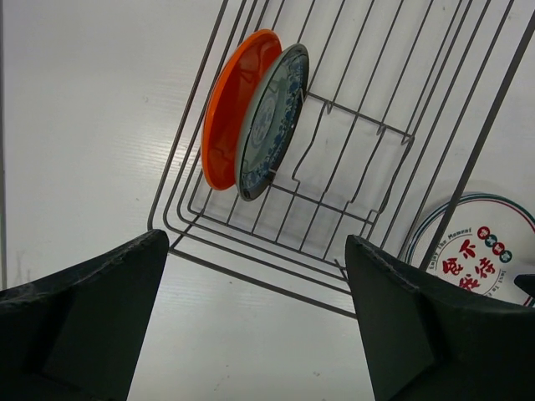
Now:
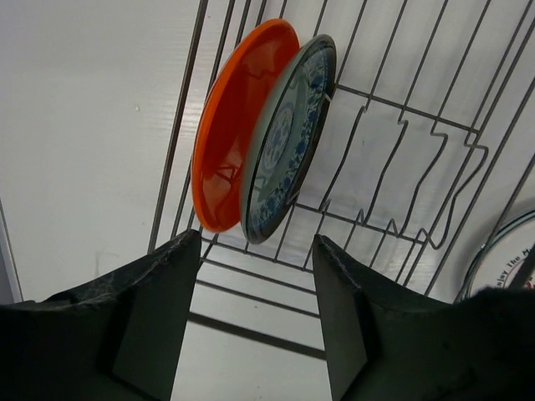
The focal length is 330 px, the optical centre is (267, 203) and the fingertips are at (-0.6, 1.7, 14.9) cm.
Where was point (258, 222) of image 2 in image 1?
[246, 186]
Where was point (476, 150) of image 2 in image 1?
[408, 151]
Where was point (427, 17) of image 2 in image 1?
[373, 51]
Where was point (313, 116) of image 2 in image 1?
[288, 115]
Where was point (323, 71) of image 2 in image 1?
[298, 78]
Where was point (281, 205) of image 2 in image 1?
[263, 178]
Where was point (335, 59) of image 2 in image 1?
[308, 68]
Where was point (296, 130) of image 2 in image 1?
[275, 124]
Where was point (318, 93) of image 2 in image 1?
[294, 96]
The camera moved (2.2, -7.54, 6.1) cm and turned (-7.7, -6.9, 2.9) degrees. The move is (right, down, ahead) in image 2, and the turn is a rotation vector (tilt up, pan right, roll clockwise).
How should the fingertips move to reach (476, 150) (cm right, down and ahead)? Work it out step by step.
In image 1: (408, 151)
Lens distortion: small
Without the rotation = (408, 151) rotated by (7.7, 6.9, -2.9) degrees = (459, 90)
Shift in y = 90 - 150 = -60 px
Pixels from centre = 90 - 203 = -113 px
Depth = (focal length * move down - pixels from centre * move ahead) / shift = (330 * (-7.54) - (-113) * 6.1) / (-60) = (-2488.2 - (-689.3)) / (-60) = -1798.9 / (-60) = 30.0 cm
Right of the camera: about 19.2 cm
Down from the camera: about -4.9 cm
From the fingertips = (right, down, depth) - fingertips = (19.2, -4.9, 30.0) - (-0.6, 1.7, 14.9) = (19.8, -6.6, 15.1) cm
Between the fingers? no
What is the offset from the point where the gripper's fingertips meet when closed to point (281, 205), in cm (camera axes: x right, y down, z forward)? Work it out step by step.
In image 1: (263, 178)
Lens distortion: small
Without the rotation = (263, 178) rotated by (7.7, 6.9, -2.9) degrees = (301, 132)
Shift in y = 132 - 205 = -73 px
Pixels from centre = 132 - 203 = -71 px
Depth = (focal length * move down - pixels from centre * move ahead) / shift = (330 * (-7.54) - (-71) * 6.1) / (-73) = (-2488.2 - (-433.1)) / (-73) = -2055.1 / (-73) = 28.2 cm
Right of the camera = (x - centre x) * depth / focal length = (281 - 267) * 28.2 / 330 = 1.2 cm
Down from the camera = (y - centre y) * depth / focal length = (205 - 203) * 28.2 / 330 = 0.2 cm
From the fingertips = (right, down, depth) - fingertips = (1.2, 0.2, 28.2) - (-0.6, 1.7, 14.9) = (1.8, -1.5, 13.3) cm
Between the fingers? no
